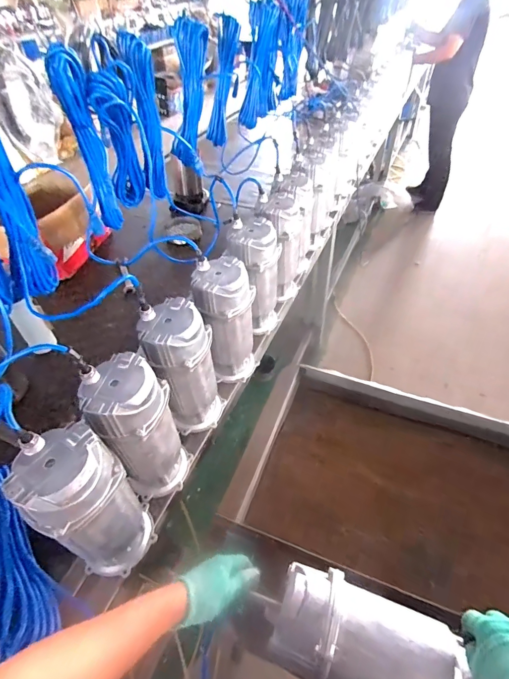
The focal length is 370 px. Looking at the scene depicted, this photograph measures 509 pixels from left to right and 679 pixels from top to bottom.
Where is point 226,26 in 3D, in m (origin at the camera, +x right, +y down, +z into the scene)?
(-0.083, -0.946, 1.125)

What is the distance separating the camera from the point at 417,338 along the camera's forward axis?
6.875 ft

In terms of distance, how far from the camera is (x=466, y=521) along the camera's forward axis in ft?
2.59

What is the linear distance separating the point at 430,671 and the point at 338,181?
144.2cm

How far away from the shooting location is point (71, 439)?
518 mm

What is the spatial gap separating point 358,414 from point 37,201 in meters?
1.38

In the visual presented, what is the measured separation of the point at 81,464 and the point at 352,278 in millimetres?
2315

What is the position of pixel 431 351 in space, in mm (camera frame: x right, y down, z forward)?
(952, 65, 2006)

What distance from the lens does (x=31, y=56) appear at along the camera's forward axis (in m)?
0.65

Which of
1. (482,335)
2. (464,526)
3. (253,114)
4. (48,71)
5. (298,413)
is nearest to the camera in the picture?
(48,71)

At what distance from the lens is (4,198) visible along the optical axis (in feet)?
2.17

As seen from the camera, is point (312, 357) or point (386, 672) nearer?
point (386, 672)

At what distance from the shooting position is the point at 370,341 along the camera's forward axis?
2.27 metres

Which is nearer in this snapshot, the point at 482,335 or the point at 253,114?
the point at 253,114

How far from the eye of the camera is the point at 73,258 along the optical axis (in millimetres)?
1282

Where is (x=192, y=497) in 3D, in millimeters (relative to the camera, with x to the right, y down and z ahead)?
(-260, 663, 1569)

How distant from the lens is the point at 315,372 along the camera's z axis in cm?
99.4

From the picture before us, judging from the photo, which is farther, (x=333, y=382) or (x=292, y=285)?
(x=292, y=285)

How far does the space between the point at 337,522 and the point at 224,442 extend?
1.00 m

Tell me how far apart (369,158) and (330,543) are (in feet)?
6.37

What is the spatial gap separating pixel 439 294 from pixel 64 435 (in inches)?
86.51

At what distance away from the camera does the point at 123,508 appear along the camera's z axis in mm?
571

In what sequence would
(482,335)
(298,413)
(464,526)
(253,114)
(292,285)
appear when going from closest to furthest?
(464,526) → (298,413) → (292,285) → (253,114) → (482,335)
